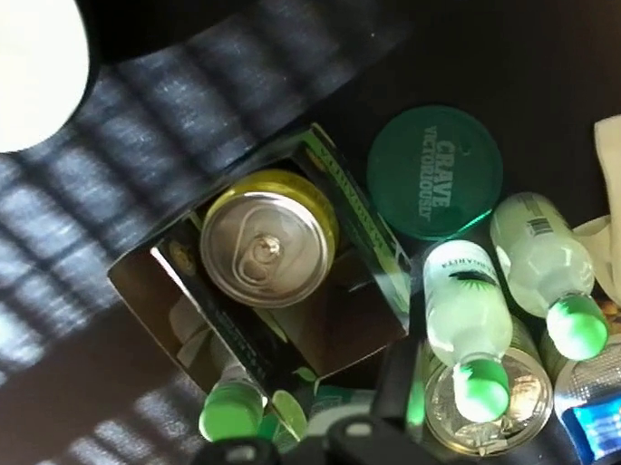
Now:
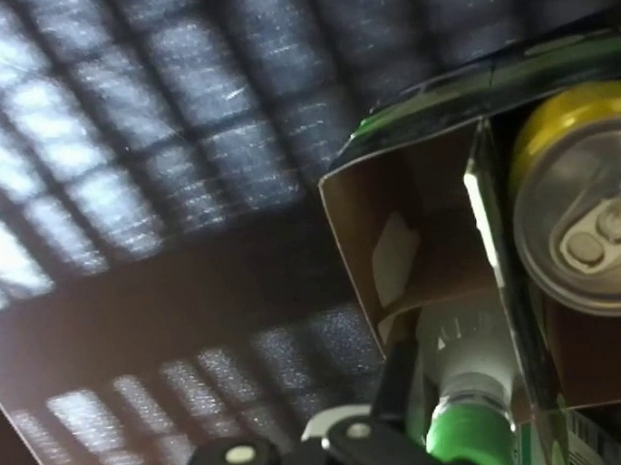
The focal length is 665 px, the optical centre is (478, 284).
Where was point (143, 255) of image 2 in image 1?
[31, 362]
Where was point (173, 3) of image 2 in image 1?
[5, 179]
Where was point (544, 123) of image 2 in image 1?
[211, 208]
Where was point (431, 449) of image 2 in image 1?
[204, 415]
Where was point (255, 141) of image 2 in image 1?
[92, 258]
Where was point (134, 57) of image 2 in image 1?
out of view
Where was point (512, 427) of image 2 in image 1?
[261, 392]
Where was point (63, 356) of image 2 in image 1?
out of view
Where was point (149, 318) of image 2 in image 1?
[49, 410]
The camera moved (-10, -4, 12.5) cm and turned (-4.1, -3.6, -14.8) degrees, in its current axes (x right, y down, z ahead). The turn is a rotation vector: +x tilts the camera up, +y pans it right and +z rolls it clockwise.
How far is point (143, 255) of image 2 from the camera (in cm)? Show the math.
In image 1: (31, 362)
Lens distortion: small
Corrected for the turn = (31, 362) rotated by (4.1, 3.6, 14.8) degrees = (90, 206)
Disparity in x = 90 - 143 = -53 px
Pixels from centre = 90 - 478 = -388 px
Depth = (focal length * move right - pixels from centre * move ahead) / disparity = (665 * (-10) - (-388) * 12.5) / (-53) = (-6650 - (-4850)) / (-53) = -1800 / (-53) = 34.0 cm
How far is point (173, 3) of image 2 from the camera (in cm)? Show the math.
In image 1: (5, 179)
Lens distortion: small
Corrected for the turn = (5, 179) rotated by (4.1, 3.6, 14.8) degrees = (103, 25)
Disparity in x = 103 - 173 = -70 px
Pixels from centre = 103 - 478 = -375 px
Depth = (focal length * move right - pixels from centre * move ahead) / disparity = (665 * (-10) - (-375) * 12.5) / (-70) = (-6650 - (-4687.5)) / (-70) = -1962.5 / (-70) = 28.0 cm
